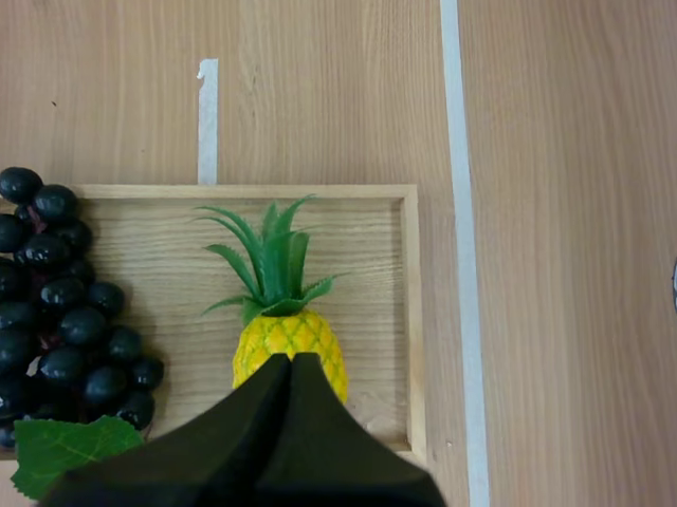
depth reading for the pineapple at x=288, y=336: 0.19 m
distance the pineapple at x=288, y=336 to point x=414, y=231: 0.10 m
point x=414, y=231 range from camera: 0.24 m
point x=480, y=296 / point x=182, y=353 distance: 0.19 m
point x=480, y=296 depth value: 0.26 m
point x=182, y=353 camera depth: 0.24 m
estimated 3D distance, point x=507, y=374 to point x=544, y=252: 0.08 m
